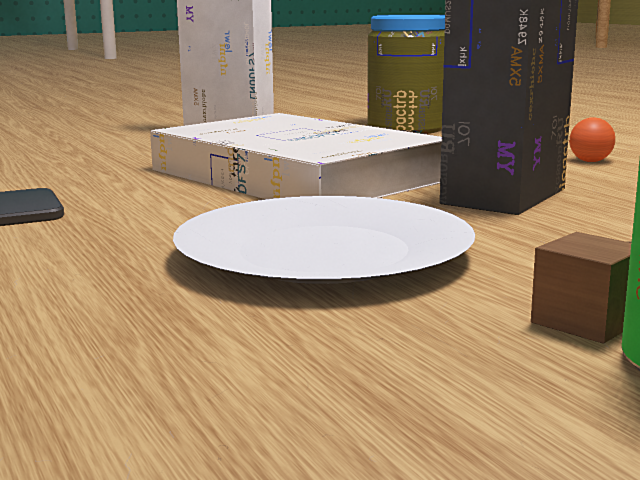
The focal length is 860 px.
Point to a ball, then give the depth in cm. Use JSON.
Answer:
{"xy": [592, 139], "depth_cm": 75.4}

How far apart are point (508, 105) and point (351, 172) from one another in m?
0.12

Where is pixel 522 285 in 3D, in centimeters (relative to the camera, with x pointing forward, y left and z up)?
(45.9, -10.8, -2.4)

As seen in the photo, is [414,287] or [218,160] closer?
[414,287]

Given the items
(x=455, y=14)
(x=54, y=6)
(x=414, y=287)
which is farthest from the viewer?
(x=54, y=6)

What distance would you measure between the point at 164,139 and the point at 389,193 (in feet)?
0.68

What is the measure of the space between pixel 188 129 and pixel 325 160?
0.623 feet

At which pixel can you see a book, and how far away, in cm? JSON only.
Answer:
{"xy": [298, 157], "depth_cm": 62.5}

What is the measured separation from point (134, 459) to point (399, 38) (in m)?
0.69

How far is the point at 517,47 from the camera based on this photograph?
1.870 feet

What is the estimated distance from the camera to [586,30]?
306.0cm

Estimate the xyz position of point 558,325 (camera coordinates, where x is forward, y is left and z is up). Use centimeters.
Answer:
(39.7, -11.0, -3.9)

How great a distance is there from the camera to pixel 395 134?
2.359 feet

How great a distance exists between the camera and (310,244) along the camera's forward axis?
1.711ft

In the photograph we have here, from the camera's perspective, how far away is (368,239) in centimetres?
53.1

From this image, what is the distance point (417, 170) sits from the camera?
2.224 feet

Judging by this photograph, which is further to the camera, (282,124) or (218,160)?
(282,124)

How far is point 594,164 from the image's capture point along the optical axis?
2.516 ft

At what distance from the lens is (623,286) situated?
1.263 feet
